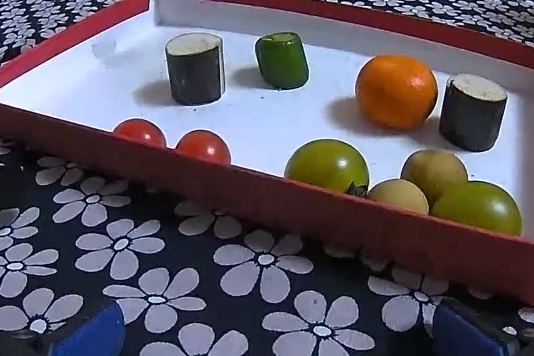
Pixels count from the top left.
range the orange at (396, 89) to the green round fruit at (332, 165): 8 centimetres.
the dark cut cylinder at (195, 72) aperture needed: 3 centimetres.
